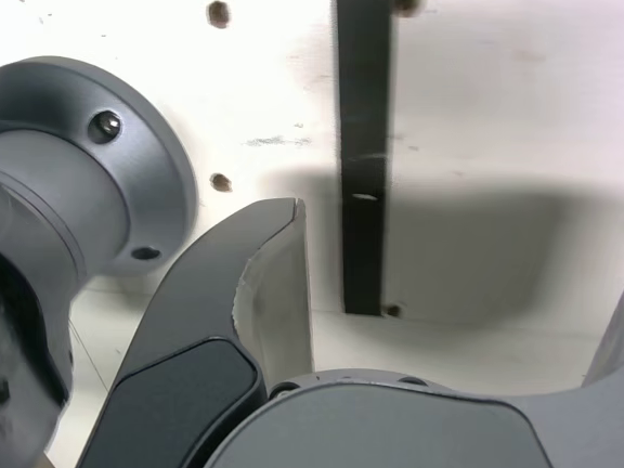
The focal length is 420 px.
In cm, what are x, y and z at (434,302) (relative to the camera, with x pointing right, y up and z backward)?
(5.9, -3.3, -20.4)

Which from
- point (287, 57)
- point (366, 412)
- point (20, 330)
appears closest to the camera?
point (366, 412)

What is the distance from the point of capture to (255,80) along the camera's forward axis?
0.16m

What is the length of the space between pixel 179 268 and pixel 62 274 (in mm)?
75

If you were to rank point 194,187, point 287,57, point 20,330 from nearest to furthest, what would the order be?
1. point 20,330
2. point 287,57
3. point 194,187

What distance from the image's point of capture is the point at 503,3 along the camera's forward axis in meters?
0.13

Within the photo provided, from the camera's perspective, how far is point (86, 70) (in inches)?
6.31

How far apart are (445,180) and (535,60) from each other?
50mm

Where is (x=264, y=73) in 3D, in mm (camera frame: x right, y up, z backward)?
(-17, 59, -156)

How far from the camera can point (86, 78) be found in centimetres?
15.8

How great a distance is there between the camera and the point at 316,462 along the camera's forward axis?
5.2cm

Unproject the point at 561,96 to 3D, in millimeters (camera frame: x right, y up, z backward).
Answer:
(84, 46, -145)

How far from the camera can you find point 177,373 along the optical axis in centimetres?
6.8

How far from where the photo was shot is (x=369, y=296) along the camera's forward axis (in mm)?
208

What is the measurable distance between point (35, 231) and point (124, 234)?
46 millimetres

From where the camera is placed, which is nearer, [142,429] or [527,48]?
[142,429]

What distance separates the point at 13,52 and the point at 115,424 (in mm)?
172

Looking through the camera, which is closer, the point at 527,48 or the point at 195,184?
the point at 527,48

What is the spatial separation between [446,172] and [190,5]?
0.367ft

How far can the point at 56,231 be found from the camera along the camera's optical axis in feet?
0.45

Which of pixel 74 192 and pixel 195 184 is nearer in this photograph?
pixel 74 192

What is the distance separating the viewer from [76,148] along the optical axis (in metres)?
0.16

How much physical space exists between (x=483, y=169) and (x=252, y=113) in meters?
0.09
